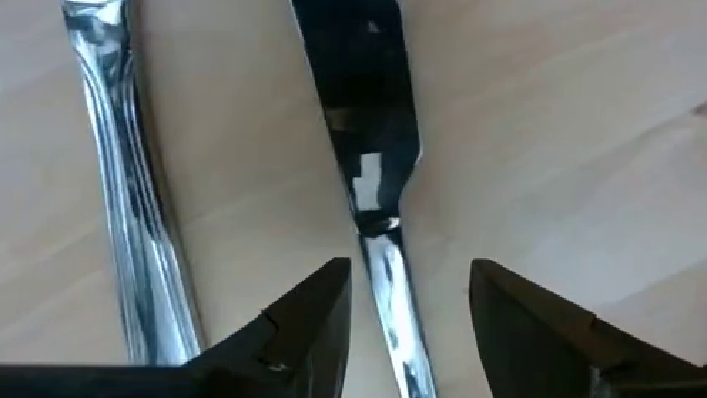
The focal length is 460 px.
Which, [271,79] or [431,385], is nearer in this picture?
[271,79]

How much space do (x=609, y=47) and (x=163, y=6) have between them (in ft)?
0.31

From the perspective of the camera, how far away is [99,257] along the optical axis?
112mm

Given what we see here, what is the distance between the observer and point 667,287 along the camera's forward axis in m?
0.14

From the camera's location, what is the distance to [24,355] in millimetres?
124

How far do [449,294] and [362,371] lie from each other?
0.04m

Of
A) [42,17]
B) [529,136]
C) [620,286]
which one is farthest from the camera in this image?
[620,286]

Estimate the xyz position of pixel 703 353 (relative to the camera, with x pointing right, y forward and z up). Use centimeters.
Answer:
(11.5, 15.0, -5.1)

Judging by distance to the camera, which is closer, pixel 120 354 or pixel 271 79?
pixel 271 79

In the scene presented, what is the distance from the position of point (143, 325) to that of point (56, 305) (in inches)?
0.90

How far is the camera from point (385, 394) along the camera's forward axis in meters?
0.14

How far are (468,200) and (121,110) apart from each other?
0.08 meters

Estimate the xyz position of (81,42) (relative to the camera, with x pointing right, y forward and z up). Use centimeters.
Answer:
(-5.2, 8.8, 3.0)

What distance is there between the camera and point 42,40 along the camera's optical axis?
0.292 feet

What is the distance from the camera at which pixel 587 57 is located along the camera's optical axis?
0.333 feet

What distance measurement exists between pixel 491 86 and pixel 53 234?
0.11 meters

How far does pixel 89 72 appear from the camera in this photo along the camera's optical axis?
3.57 inches

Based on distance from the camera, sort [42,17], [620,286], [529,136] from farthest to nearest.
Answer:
[620,286] > [529,136] > [42,17]

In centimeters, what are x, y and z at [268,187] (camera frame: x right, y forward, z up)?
(-2.0, 10.8, 0.3)

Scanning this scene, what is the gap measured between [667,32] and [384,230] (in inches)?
3.03

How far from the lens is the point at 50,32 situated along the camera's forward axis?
0.290 feet

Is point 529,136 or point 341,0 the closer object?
point 341,0

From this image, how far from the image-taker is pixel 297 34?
0.305 ft
